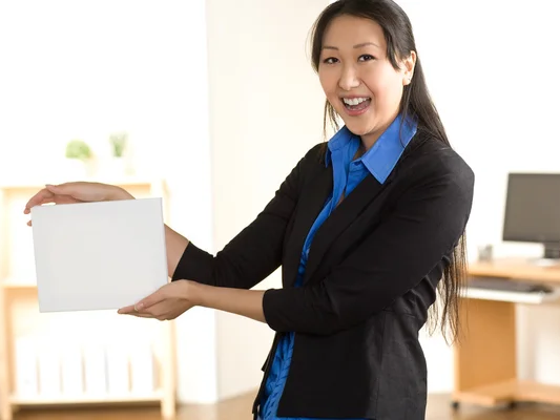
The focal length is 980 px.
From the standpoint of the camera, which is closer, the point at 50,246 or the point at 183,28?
the point at 50,246

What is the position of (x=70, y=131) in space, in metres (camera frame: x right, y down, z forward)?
(-1.11, -0.42, 5.24)

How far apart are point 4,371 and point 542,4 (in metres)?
3.33

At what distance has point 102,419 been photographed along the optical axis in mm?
4994

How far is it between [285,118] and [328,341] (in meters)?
3.92

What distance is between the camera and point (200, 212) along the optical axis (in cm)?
517

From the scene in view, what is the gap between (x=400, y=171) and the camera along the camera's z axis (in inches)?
68.1

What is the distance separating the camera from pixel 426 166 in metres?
1.71

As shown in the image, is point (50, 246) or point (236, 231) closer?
point (50, 246)

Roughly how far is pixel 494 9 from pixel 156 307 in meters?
3.84

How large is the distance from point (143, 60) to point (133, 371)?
5.32ft

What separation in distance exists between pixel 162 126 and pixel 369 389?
367cm

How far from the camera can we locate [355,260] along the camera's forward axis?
1.69 metres

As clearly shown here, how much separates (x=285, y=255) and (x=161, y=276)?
235mm

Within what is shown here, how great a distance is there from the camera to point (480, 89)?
17.3 ft

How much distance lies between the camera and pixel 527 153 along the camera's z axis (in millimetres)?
5201

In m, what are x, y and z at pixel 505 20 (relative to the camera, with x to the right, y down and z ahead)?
(1.19, -1.00, 5.18)

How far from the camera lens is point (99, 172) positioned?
17.2 feet

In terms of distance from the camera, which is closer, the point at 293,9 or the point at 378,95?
the point at 378,95

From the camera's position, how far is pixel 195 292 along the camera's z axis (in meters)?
1.82

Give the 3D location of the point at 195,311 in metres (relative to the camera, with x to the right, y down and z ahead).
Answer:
(-0.45, 0.54, 5.22)
